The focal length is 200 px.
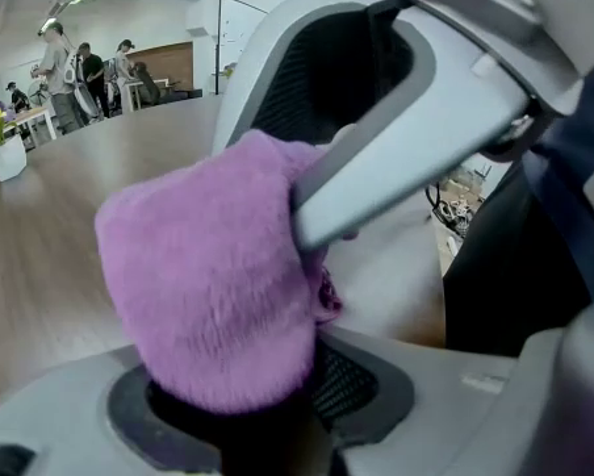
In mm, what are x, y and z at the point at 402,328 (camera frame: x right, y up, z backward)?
(79, -65, -136)

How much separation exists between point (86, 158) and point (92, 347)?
332 millimetres

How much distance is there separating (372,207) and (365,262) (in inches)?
4.51

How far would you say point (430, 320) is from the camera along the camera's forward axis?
0.478ft

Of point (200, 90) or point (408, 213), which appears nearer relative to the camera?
point (408, 213)

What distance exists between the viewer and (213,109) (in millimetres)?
495

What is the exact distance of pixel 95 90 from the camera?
7.276 ft

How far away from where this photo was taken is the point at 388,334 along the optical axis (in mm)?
130

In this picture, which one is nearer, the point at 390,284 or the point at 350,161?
the point at 350,161

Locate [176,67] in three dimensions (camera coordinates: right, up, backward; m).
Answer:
(-2.240, 3.465, -2.726)

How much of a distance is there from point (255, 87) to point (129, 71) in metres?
4.544

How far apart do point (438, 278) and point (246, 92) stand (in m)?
0.220

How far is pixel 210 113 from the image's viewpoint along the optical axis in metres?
0.455

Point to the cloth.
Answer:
(217, 292)

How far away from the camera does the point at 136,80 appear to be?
2154 millimetres

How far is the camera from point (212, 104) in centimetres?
55.0

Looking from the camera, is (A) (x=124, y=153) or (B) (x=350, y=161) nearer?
(B) (x=350, y=161)

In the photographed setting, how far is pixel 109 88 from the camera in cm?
229.8
